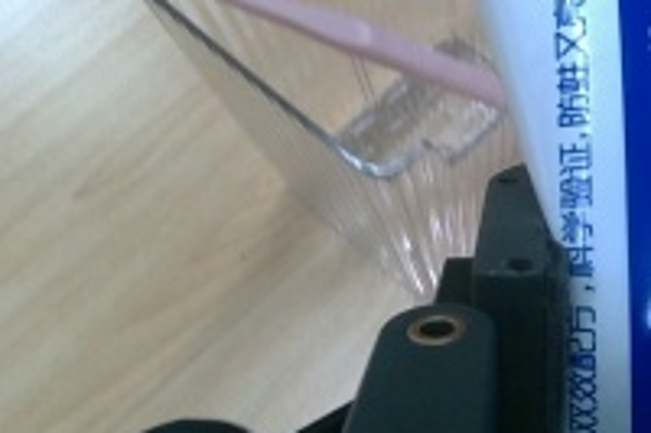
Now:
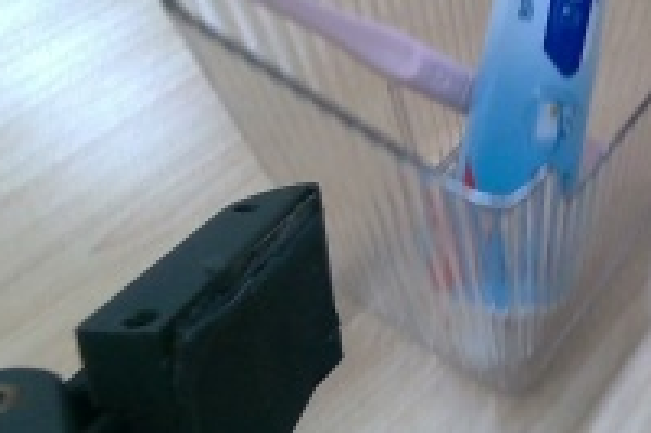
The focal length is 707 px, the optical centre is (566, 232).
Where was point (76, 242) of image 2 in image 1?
[60, 188]
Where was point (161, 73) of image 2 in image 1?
[108, 15]
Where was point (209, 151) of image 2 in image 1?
[170, 94]
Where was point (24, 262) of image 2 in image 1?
[14, 209]
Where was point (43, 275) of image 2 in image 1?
[36, 220]
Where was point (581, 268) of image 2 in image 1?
hidden
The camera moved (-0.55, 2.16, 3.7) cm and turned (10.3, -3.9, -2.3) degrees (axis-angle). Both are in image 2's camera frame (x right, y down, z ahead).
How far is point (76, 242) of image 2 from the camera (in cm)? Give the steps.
Match in image 1: (60, 188)
Lens distortion: small
Corrected for the turn = (60, 188) rotated by (-10.3, 3.9, 2.3) degrees = (128, 296)
Shift in y = 296 - 242 = 54 px
Pixels from centre = 296 - 232 = 64 px
Depth = (focal length * move down - pixels from centre * move ahead) / shift = (707 * 2.16 - 64 * 3.7) / 54 = (1527.12 - 236.8) / 54 = 1290.32 / 54 = 23.9 cm
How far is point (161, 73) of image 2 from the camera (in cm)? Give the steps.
Match in image 1: (108, 15)
Lens distortion: small
Corrected for the turn = (108, 15) rotated by (-10.3, 3.9, 2.3) degrees = (195, 138)
Shift in y = 138 - 73 = 65 px
Pixels from centre = 138 - 232 = -94 px
Depth = (focal length * move down - pixels from centre * move ahead) / shift = (707 * 2.16 - (-94) * 3.7) / 65 = (1527.12 - (-347.8)) / 65 = 1874.92 / 65 = 28.8 cm
